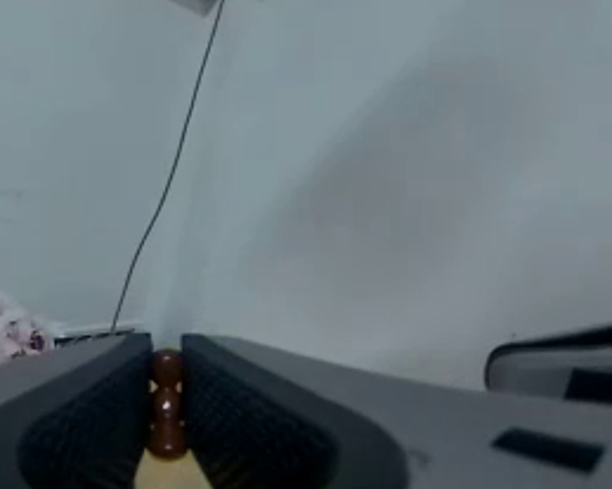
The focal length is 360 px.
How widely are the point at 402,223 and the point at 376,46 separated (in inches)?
11.78

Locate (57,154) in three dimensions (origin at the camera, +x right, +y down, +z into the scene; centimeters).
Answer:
(-40.8, -14.0, 48.3)

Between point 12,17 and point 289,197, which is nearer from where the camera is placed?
point 12,17

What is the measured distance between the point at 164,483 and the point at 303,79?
0.685m

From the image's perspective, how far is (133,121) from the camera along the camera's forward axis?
1.913 feet

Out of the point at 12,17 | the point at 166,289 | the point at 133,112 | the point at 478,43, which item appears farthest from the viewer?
the point at 166,289

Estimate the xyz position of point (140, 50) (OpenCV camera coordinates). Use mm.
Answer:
(-286, -356, 539)

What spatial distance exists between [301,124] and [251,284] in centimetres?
33.9

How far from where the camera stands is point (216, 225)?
0.790 meters

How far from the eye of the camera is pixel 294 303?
0.709 metres

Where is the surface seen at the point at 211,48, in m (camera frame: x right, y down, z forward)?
(-0.168, -0.389, 0.625)

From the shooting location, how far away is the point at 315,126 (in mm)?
655

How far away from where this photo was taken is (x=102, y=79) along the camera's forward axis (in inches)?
19.69

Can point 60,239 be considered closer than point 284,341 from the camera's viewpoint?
Yes

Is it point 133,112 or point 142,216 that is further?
point 142,216

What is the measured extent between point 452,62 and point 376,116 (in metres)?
0.147

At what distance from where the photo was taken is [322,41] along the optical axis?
2.057 feet

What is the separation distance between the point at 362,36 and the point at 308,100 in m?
0.153

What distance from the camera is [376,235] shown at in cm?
62.1

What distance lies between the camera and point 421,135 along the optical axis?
22.50 inches

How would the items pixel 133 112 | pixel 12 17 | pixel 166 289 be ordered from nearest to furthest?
pixel 12 17 < pixel 133 112 < pixel 166 289

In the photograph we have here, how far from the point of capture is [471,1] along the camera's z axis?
501mm

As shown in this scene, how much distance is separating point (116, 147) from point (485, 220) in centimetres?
62.0
